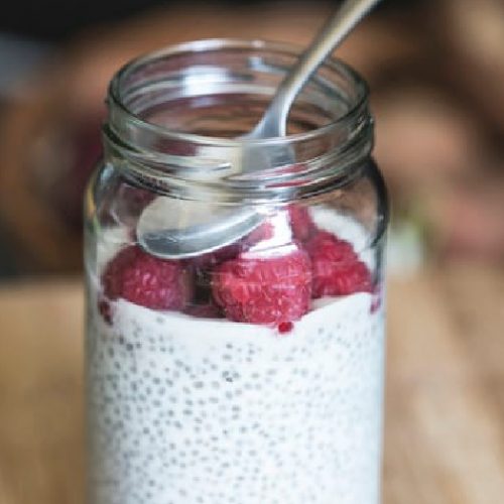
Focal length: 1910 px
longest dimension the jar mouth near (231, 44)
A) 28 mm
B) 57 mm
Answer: B)
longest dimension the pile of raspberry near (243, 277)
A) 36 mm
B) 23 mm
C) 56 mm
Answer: C)
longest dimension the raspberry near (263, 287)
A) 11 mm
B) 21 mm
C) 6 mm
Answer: B)
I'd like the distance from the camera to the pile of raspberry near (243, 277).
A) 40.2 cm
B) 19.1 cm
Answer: A)
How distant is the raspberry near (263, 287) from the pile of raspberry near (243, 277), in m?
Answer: 0.005 m
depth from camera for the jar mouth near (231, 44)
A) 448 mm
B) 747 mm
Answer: A)
